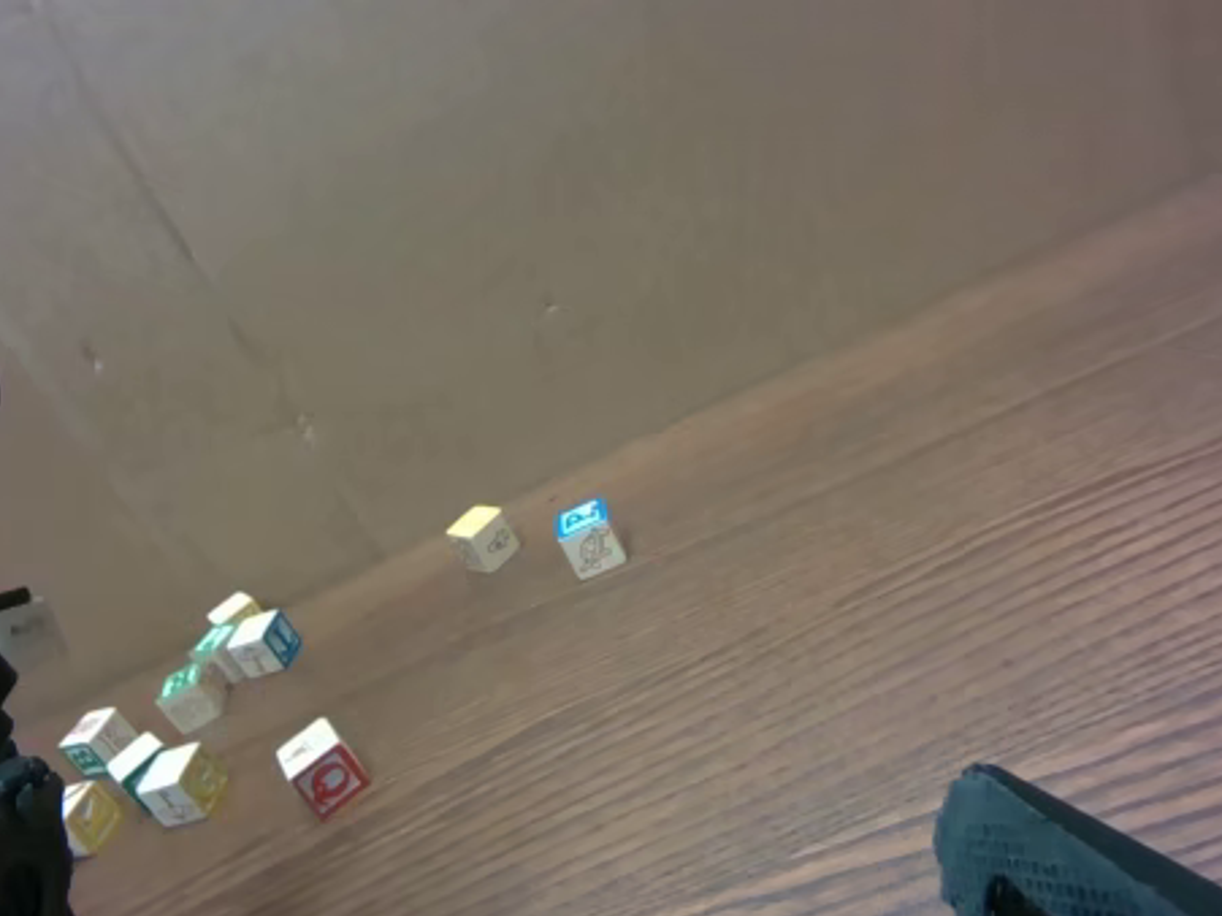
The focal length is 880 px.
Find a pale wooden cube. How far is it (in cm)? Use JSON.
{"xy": [185, 781], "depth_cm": 46.8}
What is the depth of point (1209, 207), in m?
0.530
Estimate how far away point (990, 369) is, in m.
0.491
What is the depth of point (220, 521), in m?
0.654
